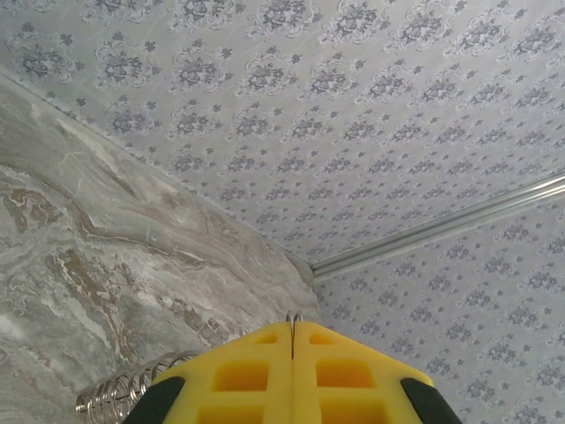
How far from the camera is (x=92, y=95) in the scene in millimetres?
442

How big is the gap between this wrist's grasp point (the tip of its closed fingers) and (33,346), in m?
0.328

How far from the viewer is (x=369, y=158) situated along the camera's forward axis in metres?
0.626

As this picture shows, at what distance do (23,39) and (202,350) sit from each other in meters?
0.433

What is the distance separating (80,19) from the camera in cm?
36.4

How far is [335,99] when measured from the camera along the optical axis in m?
0.503

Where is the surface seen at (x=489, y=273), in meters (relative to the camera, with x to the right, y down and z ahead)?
(0.460, 0.138, 0.779)

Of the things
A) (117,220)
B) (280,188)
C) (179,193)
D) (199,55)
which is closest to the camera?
(199,55)

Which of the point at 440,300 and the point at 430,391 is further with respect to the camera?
the point at 440,300

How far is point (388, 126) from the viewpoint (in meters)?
0.566

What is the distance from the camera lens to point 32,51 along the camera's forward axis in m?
0.384

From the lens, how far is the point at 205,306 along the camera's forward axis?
526 mm

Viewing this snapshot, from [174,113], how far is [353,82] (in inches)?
10.03

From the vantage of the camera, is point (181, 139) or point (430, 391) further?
point (181, 139)

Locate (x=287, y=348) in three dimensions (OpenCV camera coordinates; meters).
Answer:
(0.000, 0.029, 0.075)

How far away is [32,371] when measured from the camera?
0.302m

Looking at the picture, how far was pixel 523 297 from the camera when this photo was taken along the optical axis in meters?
0.729

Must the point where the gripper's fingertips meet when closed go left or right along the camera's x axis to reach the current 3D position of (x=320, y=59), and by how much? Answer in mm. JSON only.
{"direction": "right", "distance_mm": 42}

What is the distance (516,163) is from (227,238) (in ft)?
1.977

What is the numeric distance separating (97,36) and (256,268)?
465mm

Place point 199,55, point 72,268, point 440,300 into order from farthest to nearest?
point 440,300 → point 199,55 → point 72,268

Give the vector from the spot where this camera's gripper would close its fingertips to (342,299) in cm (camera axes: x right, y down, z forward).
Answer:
(15.1, 19.9, 84.6)

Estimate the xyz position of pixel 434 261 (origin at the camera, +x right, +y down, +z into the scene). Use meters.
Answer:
(0.366, 0.122, 0.852)

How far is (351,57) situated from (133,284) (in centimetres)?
40.1

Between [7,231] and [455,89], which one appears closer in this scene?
[7,231]

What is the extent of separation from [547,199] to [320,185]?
1.747 ft

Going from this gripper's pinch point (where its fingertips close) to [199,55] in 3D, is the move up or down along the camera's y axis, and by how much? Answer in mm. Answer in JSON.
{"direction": "up", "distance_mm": 226}
